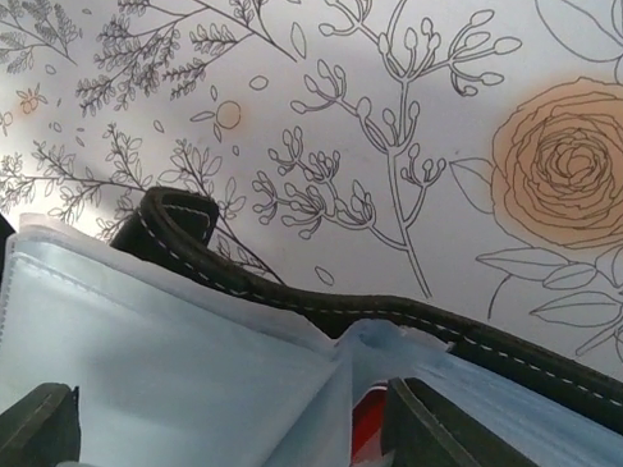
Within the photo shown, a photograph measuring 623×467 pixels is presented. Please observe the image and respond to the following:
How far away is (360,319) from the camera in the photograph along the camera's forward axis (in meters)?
0.104

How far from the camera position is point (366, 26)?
0.505ft

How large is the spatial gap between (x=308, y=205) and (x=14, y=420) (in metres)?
0.104

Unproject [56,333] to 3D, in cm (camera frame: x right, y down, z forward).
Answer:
(-4.4, 1.8, 9.1)

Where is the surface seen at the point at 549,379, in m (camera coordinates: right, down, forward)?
(0.040, 0.025, 0.101)

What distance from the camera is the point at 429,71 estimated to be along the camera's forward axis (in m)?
0.148

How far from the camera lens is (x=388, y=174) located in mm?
152

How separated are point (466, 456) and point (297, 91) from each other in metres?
0.117

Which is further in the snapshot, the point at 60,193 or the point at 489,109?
the point at 60,193

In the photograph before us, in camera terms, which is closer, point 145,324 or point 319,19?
point 145,324

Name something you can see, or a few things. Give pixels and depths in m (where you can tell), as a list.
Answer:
- red credit card (369,422)
- pale sleeves (166,379): 0.096 m

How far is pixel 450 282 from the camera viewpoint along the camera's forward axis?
147 millimetres

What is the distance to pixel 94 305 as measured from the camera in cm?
8.9

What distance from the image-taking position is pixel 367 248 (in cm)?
15.5

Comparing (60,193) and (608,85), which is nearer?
(608,85)

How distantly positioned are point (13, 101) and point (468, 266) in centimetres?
18.5

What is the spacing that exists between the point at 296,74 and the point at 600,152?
80 mm

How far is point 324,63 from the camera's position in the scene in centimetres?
15.9
